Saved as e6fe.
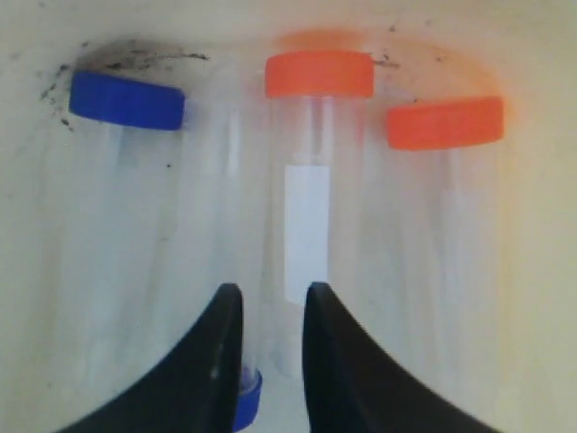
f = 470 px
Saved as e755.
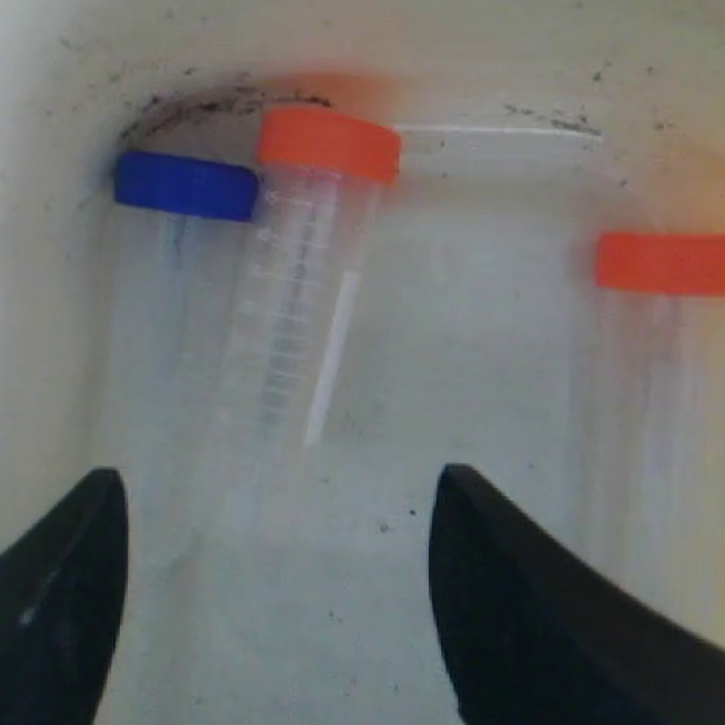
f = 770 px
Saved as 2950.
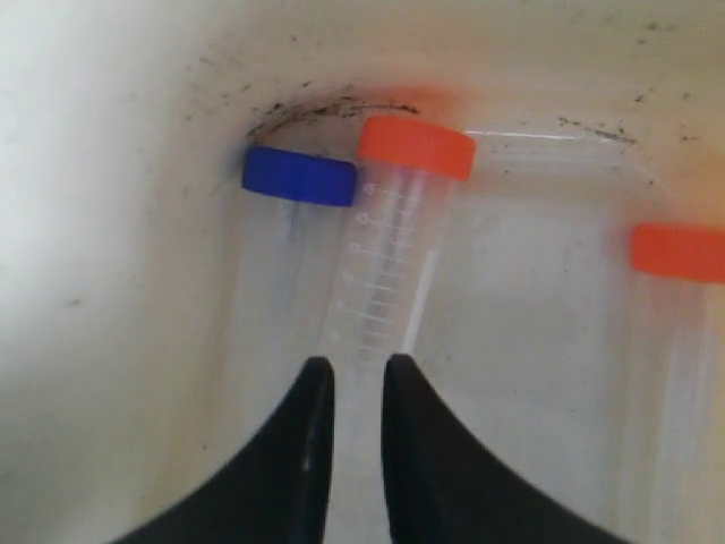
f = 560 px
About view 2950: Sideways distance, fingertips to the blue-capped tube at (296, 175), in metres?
0.018 to the left

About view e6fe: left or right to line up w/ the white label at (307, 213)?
right

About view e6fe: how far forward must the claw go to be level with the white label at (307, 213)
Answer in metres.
0.052

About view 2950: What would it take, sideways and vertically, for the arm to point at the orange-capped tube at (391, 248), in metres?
0.011 to the right, 0.009 up

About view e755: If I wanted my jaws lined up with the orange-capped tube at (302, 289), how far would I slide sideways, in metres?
0.007 to the right

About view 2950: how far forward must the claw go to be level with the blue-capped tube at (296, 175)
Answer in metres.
0.061

